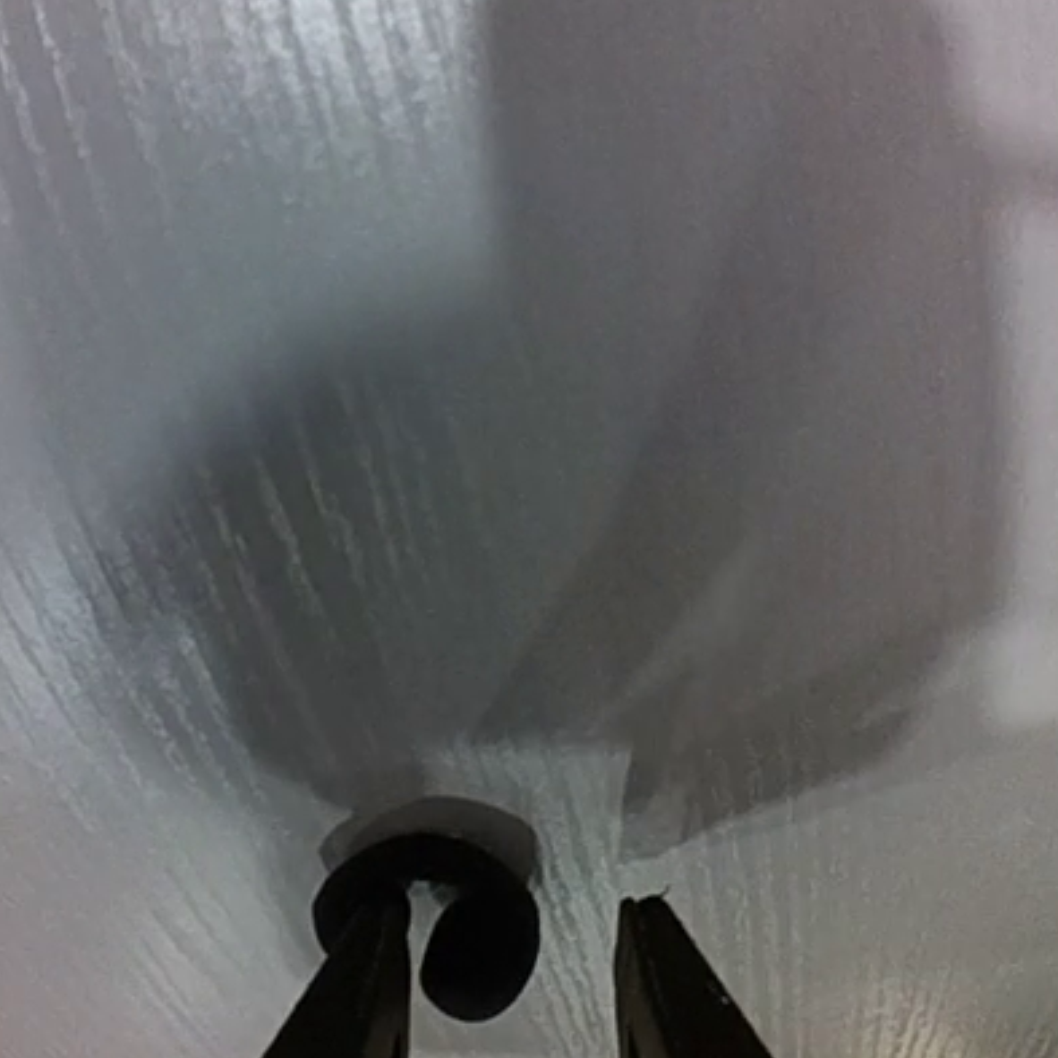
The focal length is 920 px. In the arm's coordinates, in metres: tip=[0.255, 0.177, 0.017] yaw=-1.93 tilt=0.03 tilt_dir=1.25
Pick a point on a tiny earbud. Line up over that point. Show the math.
Tiny earbud: at (476, 954)
Where the gripper would land: (512, 910)
Offset right in the image ≈ -0.004 m
Offset up in the image ≈ -0.006 m
Image right, in the arm's axes = (cos(yaw), sin(yaw)) = (cos(-1.93), sin(-1.93)) = (-0.352, -0.936)
Image up, in the arm's axes = (-sin(yaw), cos(yaw)) = (0.936, -0.352)
Move = offset right × image right + offset up × image up = -0.004 × (-0.352, -0.936) + (-0.006) × (0.936, -0.352) = (-0.004, 0.006) m
Target = tip + move = (0.255, 0.177) + (-0.004, 0.006) = (0.251, 0.183) m
Length of the move = √((-0.004)² + 0.006²) = 0.007 m
Lined up before the move (within 0.02 m)? 0.007 < 0.02, so yes
